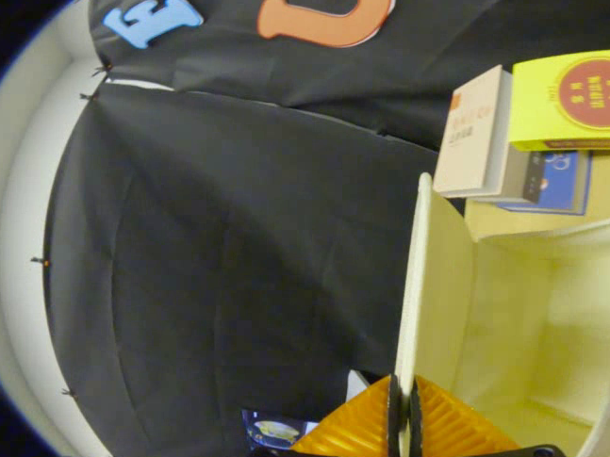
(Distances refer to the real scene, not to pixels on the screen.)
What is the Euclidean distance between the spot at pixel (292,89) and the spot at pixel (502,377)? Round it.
Around 0.96 m.
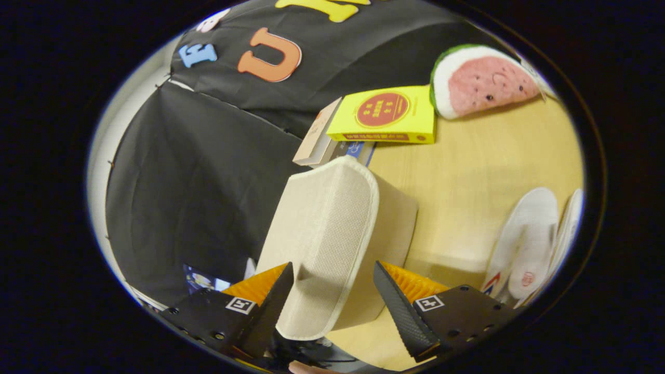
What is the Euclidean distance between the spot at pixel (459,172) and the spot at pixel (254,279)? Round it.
Around 0.32 m.
